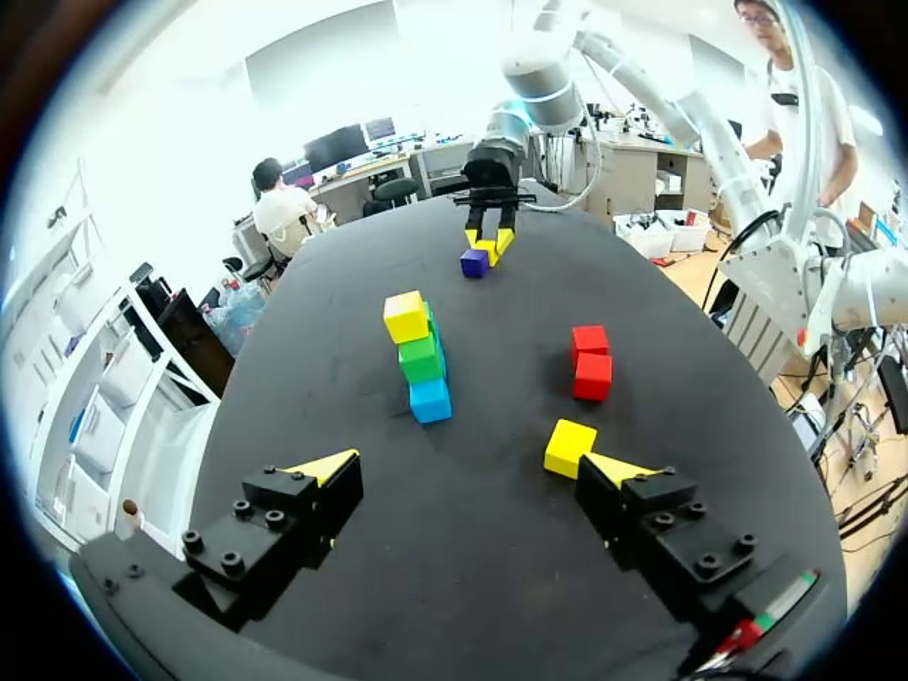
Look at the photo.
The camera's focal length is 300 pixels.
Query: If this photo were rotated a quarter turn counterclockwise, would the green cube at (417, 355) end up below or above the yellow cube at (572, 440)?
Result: below
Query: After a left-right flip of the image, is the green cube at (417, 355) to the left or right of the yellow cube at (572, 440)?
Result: right
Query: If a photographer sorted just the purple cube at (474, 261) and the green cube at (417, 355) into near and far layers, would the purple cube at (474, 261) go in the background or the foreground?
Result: the background
